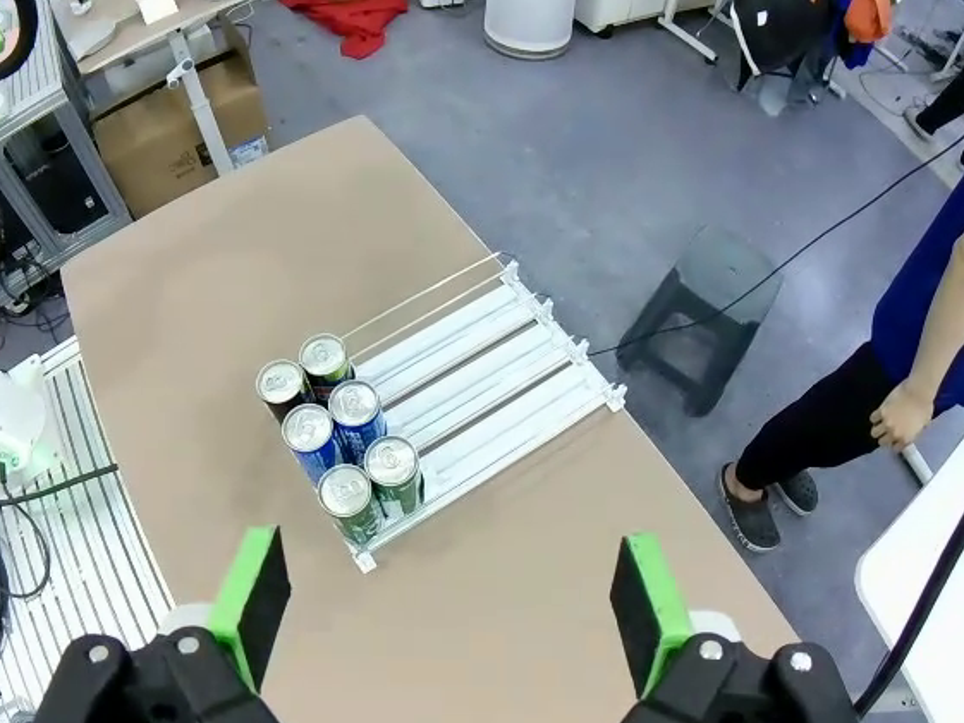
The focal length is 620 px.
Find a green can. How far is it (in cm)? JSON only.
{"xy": [390, 464], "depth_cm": 58.6}
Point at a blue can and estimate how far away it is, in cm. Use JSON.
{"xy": [356, 400], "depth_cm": 61.7}
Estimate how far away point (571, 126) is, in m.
2.246
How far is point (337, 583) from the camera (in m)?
0.667
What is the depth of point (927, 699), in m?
0.561
